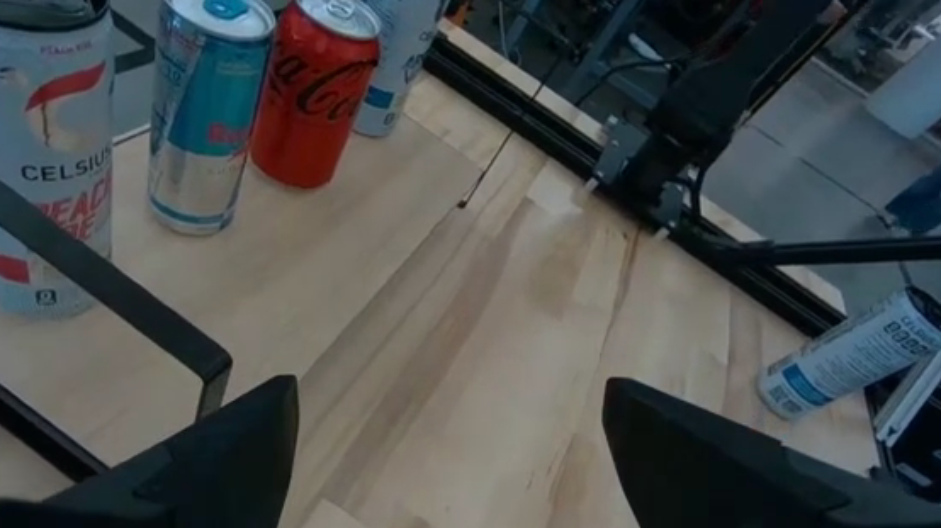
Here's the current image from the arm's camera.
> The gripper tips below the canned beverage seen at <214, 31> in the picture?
Yes.
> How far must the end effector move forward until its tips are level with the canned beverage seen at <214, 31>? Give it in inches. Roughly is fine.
7 inches.
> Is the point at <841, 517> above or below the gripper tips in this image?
Below.
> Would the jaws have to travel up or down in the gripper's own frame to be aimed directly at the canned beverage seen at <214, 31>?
Up.
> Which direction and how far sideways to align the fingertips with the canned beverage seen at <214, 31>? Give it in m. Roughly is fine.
0.10 meters left.
